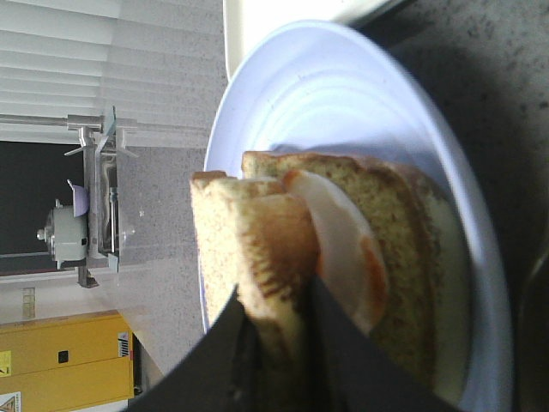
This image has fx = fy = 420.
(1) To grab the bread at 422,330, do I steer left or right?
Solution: right
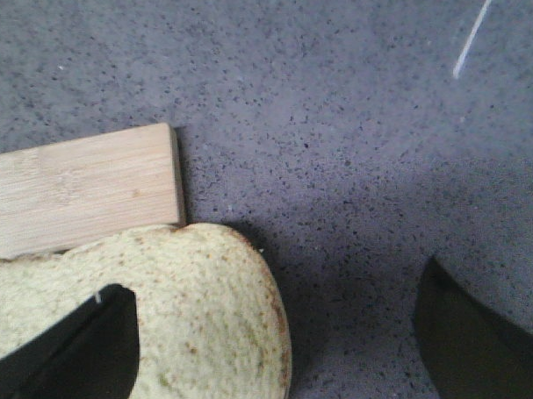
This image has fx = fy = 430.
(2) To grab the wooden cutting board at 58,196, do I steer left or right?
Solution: left
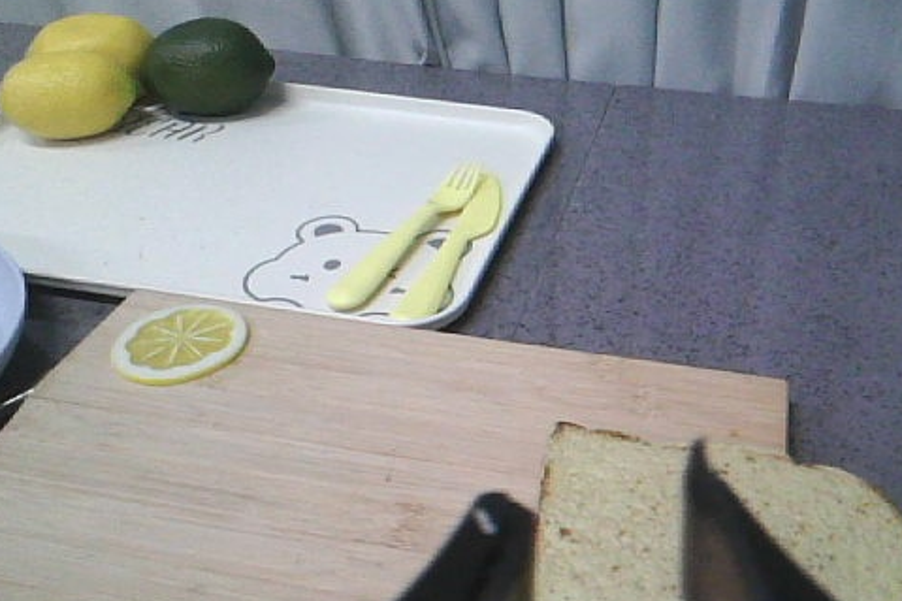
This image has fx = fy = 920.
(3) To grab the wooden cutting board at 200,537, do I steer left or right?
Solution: left
